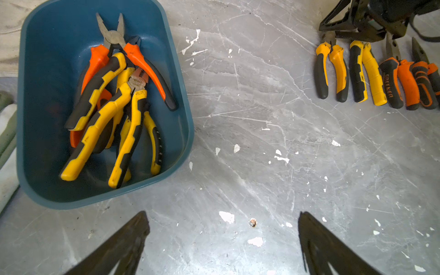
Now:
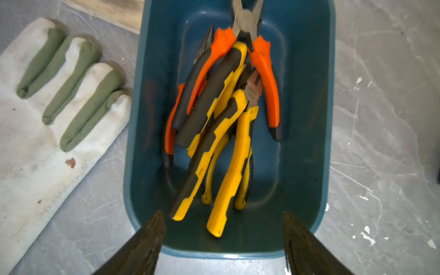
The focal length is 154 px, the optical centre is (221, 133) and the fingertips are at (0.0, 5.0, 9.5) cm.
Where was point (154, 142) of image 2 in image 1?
[57, 141]
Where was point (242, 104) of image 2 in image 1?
[126, 90]
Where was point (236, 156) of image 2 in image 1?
[129, 125]
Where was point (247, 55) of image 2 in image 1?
[126, 60]
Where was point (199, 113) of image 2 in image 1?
[83, 103]
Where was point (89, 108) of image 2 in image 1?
out of view
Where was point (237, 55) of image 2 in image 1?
[115, 60]
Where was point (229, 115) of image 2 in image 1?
[114, 99]
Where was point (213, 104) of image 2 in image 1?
[94, 93]
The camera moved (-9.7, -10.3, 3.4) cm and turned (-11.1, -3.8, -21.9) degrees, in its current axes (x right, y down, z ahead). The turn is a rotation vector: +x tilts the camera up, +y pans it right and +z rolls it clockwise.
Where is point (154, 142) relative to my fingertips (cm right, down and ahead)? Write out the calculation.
In image 1: (57, 141)
Lens distortion: small
Without the rotation = (57, 141) rotated by (11.1, 3.8, 21.9) degrees = (84, 53)
Shift in y = 53 - 142 = -89 px
Pixels from centre = 53 - 133 = -80 px
Depth = (focal length * move down - pixels from centre * move ahead) / shift = (154 * (-10.3) - (-80) * 3.4) / (-89) = (-1586.2 - (-272)) / (-89) = -1314.2 / (-89) = 14.8 cm
Right of the camera = (x - centre x) * depth / focal length = (154 - 221) * 14.8 / 154 = -6.4 cm
Down from the camera = (y - centre y) * depth / focal length = (142 - 133) * 14.8 / 154 = 0.9 cm
From the fingertips = (right, down, depth) - fingertips = (-6.4, 0.9, 14.8) - (0.0, 5.0, 9.5) = (-6.4, -4.1, 5.3) cm
Between the fingers? no
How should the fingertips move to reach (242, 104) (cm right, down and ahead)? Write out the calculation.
In image 1: (126, 90)
Lens distortion: small
Without the rotation = (126, 90) rotated by (11.1, 3.8, 21.9) degrees = (161, 25)
Shift in x = 161 - 242 = -81 px
Pixels from centre = 161 - 221 = -60 px
Depth = (focal length * move right - pixels from centre * move ahead) / shift = (154 * (-9.7) - (-60) * 3.4) / (-81) = (-1493.8 - (-204)) / (-81) = -1289.8 / (-81) = 15.9 cm
Right of the camera ~ 2.2 cm
Down from the camera ~ -2.7 cm
From the fingertips = (right, down, depth) - fingertips = (2.2, -2.7, 15.9) - (0.0, 5.0, 9.5) = (2.2, -7.7, 6.4) cm
Between the fingers? no
